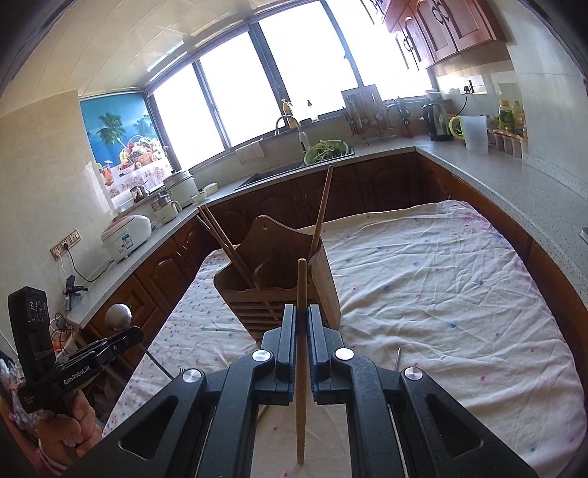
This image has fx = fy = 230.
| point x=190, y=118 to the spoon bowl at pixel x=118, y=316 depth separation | 1.6 m |
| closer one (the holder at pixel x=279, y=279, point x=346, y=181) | the holder at pixel x=279, y=279 |
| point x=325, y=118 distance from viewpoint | 1.5 m |
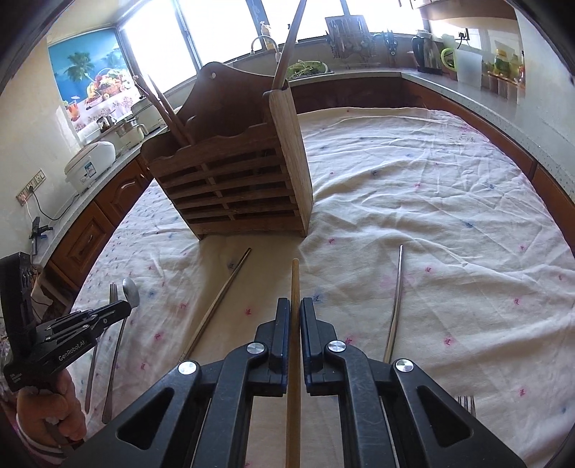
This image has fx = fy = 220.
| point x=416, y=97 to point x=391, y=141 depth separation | 0.4 m |
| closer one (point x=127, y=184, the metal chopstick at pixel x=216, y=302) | the metal chopstick at pixel x=216, y=302 |
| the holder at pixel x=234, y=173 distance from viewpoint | 0.2 m |
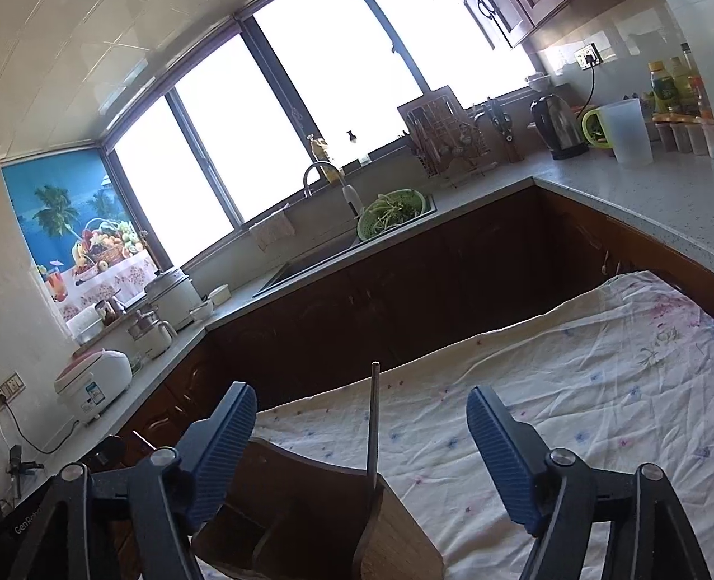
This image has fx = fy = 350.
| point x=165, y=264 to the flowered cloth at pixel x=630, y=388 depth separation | 1.9 m |
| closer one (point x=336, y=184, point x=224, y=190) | point x=336, y=184 |
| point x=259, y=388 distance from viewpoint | 1.5 m |
